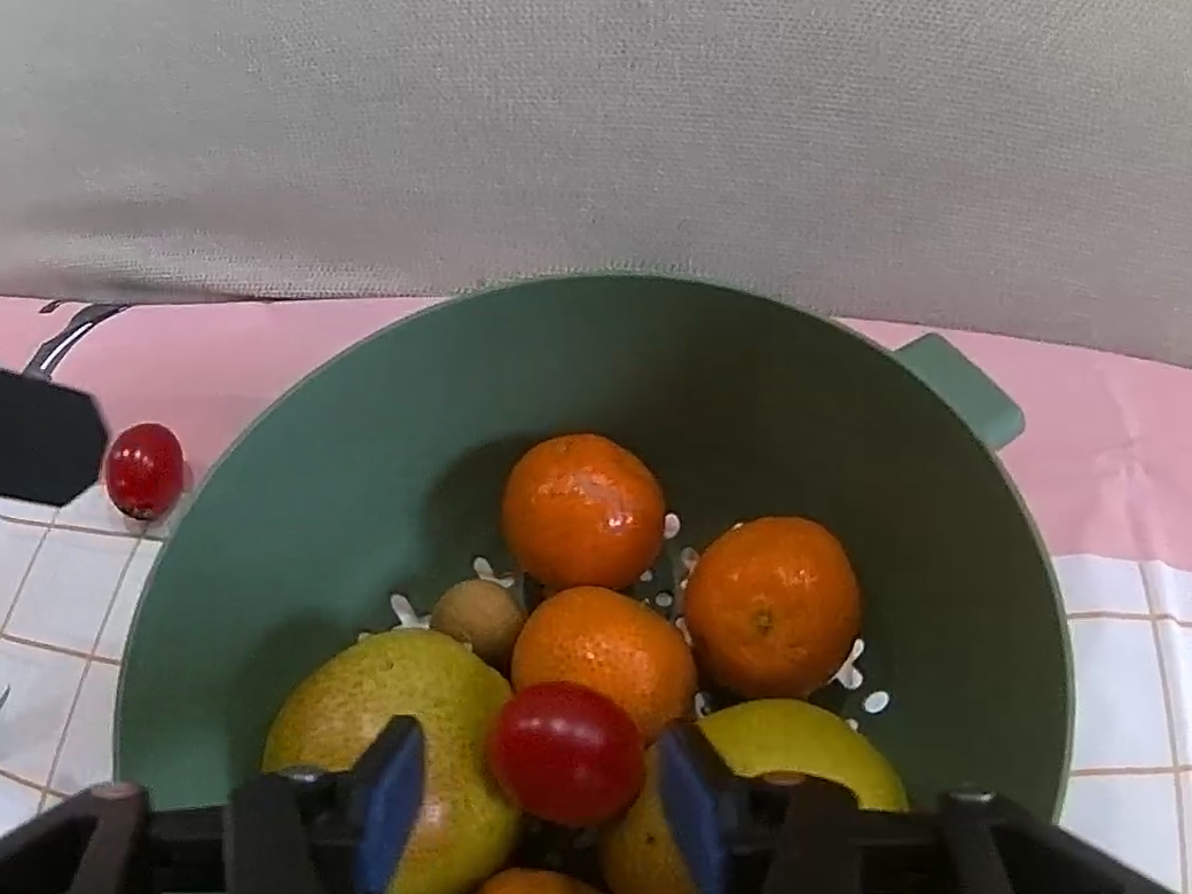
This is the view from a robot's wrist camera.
<question>Is the width of the red cherry tomato at (x=564, y=751) smaller than 8 centimetres? Return a boolean.</question>
<answer>true</answer>
<question>Toward the green colander, does the red cherry tomato at (x=564, y=751) need to move up or down in the image?</question>
<answer>up</answer>
<question>Looking at this image, is the red cherry tomato at (x=564, y=751) placed to the right or the left of the green colander?</question>
<answer>left</answer>
<question>To place the green colander at the small brown fruit at (x=480, y=617), would a person move it down or up in the picture?</question>
<answer>down</answer>
<question>In the picture, would the small brown fruit at (x=480, y=617) be moved right or left to get to the green colander?</question>
<answer>right</answer>
